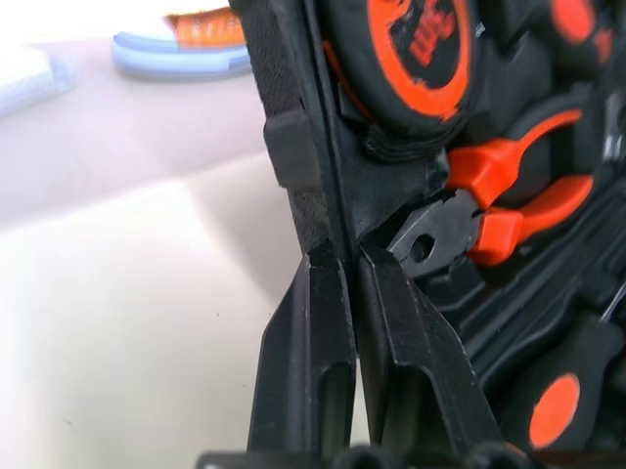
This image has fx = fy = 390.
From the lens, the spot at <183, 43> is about 351 millimeters away.
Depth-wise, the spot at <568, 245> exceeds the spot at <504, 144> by 23 millimeters.
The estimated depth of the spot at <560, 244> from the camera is 147 millimeters.
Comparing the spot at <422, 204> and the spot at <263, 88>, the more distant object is the spot at <422, 204>.
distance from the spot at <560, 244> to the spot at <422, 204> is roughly 72 millimeters
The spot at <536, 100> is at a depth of 134 millimeters.
